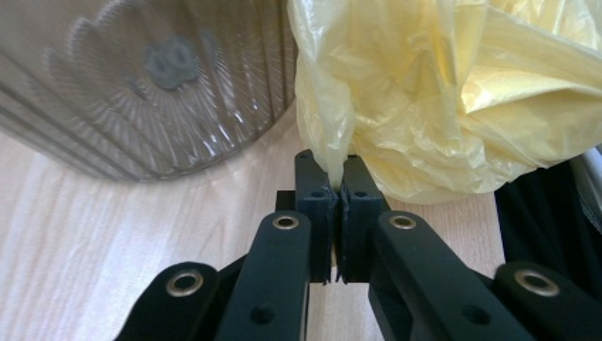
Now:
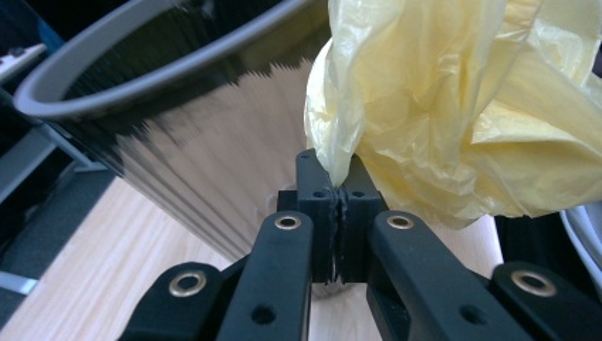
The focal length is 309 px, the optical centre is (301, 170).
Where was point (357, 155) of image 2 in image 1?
moved
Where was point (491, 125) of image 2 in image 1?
moved
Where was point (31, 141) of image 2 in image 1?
out of view
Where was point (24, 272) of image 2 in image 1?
out of view
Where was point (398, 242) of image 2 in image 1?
on the gripper
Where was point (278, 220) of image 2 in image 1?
on the gripper
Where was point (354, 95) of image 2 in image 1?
moved
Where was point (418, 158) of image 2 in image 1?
moved
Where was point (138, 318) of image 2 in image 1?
on the gripper
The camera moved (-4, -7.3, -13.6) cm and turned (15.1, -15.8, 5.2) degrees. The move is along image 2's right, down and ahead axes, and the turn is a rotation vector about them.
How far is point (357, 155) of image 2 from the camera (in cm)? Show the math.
In image 1: it moved, so can't triangulate
Estimated depth ≈ 11.4 cm
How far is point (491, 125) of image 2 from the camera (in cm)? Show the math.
In image 1: it moved, so can't triangulate
Estimated depth ≈ 10.6 cm
